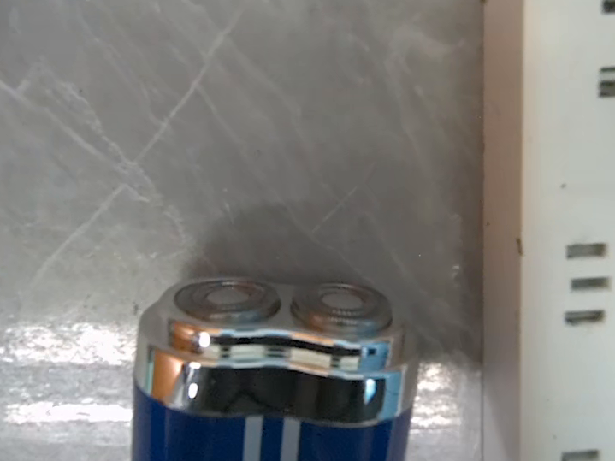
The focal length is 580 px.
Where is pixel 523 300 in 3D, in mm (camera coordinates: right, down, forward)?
(44, 13, 112)

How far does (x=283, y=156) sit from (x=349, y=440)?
58mm

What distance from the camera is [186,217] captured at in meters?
0.13

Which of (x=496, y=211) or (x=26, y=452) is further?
(x=26, y=452)

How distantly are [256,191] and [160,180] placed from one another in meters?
0.02

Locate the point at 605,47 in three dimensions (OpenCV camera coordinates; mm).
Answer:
(55, -32, 100)

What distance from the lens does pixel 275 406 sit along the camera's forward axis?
106mm

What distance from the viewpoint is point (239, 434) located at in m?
0.11

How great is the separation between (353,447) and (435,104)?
0.07m

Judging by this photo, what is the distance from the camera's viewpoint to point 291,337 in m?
0.11

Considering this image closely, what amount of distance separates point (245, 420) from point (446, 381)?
0.06 meters

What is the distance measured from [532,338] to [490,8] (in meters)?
0.07

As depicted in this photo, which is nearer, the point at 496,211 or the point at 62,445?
the point at 496,211

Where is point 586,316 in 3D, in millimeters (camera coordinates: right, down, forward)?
(56, 16, 112)

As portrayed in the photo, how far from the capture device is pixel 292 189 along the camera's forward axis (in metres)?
0.13

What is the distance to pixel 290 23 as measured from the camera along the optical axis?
12.5 cm

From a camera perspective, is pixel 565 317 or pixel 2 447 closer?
pixel 565 317

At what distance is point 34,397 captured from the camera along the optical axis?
14.4 cm

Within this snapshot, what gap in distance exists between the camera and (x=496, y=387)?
0.13 metres

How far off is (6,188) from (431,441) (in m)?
0.11

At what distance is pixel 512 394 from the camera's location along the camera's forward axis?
4.77 inches
